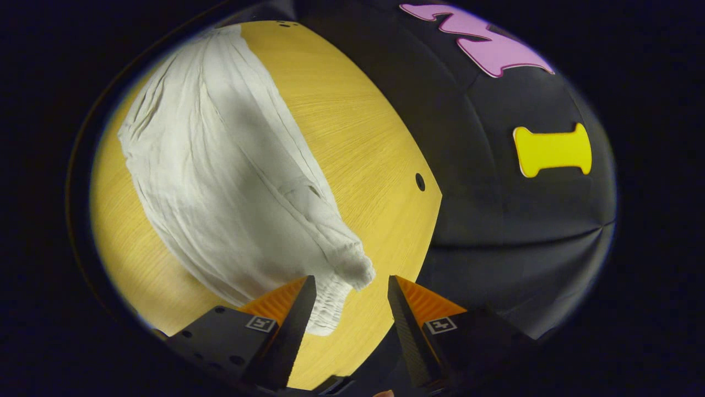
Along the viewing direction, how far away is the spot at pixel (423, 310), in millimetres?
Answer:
~81 millimetres
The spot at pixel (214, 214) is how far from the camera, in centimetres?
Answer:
~11.9 centimetres
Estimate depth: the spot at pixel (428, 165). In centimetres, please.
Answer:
~53.7 centimetres
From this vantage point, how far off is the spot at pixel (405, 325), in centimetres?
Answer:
~7.6 centimetres
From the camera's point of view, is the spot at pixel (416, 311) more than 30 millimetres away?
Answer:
yes
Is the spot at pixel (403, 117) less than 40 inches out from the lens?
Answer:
yes
